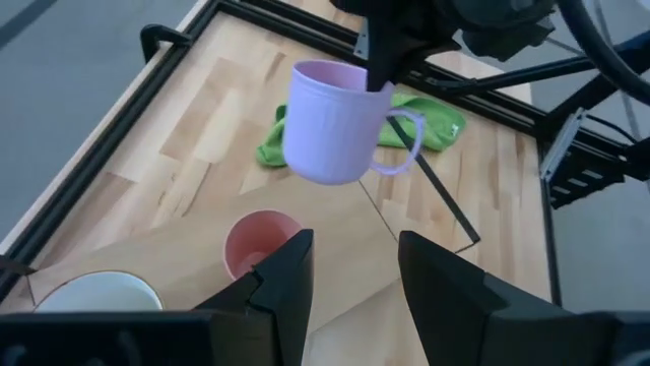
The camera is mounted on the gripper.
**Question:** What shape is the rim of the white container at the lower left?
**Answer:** The rim of the white container is round.

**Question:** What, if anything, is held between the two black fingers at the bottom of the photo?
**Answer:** Nothing

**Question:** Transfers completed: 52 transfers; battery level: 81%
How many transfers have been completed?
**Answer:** 52 transfers

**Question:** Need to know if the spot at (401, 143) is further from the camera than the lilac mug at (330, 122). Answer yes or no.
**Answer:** yes

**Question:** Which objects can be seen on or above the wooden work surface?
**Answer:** Cups, a green cloth, black gripper parts and a black frame

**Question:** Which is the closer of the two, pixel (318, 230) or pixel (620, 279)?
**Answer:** pixel (318, 230)

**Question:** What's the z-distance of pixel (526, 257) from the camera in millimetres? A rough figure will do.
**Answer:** 570 mm

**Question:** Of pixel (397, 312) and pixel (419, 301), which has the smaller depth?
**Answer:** pixel (419, 301)

